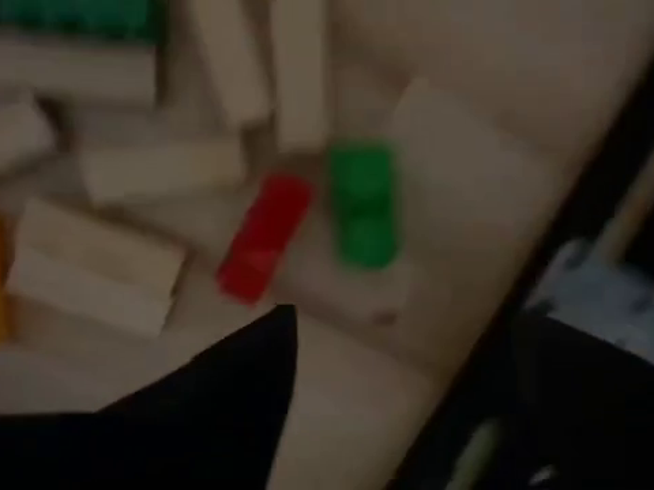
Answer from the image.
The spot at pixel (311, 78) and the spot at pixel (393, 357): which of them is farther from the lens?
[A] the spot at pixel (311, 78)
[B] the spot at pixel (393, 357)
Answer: [B] the spot at pixel (393, 357)
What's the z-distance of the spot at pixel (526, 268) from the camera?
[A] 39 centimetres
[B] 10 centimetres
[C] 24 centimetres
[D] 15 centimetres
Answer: [C] 24 centimetres
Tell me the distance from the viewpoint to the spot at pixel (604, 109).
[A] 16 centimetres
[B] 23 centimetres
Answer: [B] 23 centimetres
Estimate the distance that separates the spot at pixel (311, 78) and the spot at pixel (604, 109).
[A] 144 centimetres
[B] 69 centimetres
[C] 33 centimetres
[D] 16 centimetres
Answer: [D] 16 centimetres
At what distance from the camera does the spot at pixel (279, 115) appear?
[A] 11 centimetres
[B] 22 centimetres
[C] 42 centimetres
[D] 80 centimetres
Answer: [B] 22 centimetres
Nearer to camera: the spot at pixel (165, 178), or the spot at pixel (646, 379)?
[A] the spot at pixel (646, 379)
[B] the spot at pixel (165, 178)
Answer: [A] the spot at pixel (646, 379)
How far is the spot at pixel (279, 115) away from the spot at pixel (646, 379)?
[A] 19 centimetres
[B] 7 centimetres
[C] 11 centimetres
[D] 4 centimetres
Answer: [A] 19 centimetres
